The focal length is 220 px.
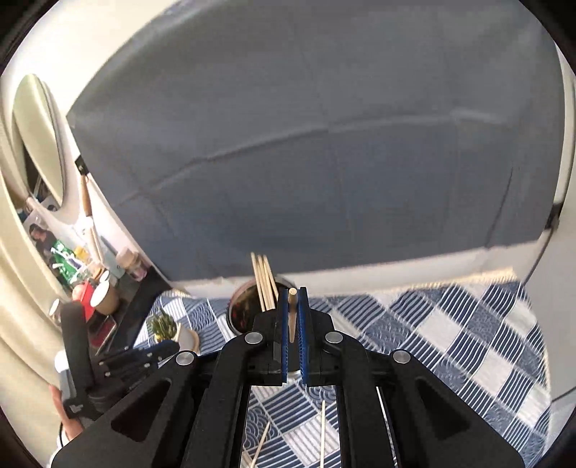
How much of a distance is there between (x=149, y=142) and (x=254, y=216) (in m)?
0.259

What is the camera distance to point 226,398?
0.049 m

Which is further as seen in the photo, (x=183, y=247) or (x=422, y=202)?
(x=183, y=247)

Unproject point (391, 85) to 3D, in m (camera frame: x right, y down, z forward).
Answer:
(0.145, -0.212, 0.225)

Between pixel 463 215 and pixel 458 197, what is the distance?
0.050 meters

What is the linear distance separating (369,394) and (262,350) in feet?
0.142

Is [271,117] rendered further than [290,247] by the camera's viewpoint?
No

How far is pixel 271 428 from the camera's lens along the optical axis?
271 mm

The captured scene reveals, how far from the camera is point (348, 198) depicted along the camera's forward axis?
36.2 centimetres

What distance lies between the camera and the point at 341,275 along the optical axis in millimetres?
487

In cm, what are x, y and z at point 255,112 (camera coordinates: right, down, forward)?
(-4.6, -18.7, 28.6)

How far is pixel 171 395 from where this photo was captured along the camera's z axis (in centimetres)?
4.8

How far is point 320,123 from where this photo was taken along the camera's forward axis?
0.285m

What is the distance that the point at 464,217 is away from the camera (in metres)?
0.336

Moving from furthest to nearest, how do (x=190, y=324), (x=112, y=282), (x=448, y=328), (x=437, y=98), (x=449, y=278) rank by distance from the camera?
1. (x=112, y=282)
2. (x=190, y=324)
3. (x=449, y=278)
4. (x=448, y=328)
5. (x=437, y=98)

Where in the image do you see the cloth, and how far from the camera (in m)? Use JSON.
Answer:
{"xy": [450, 324], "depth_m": 0.305}

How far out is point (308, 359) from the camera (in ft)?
0.236

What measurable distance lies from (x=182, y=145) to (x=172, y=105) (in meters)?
0.078
